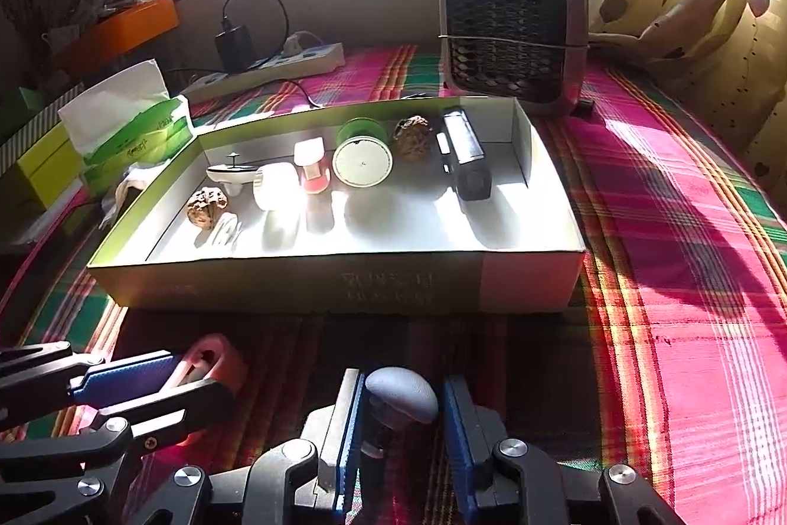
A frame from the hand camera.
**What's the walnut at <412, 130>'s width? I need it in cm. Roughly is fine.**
2 centimetres or so.

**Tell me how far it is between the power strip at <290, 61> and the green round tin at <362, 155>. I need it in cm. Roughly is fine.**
I'd say 32 centimetres.

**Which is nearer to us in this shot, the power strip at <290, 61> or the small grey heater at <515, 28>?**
The small grey heater is closest.

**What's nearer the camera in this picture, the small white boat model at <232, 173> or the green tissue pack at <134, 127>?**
The small white boat model, I think.

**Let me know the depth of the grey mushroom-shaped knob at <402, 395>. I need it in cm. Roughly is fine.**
11 centimetres or so.

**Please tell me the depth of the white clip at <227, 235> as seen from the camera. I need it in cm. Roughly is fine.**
Roughly 20 centimetres.

